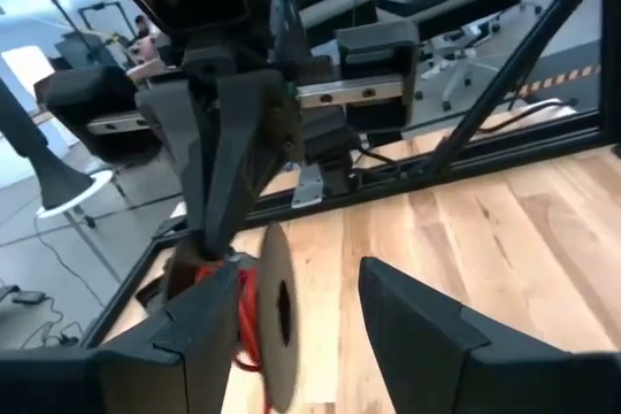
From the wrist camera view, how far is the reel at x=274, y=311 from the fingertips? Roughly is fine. Approximately 0.03 metres.
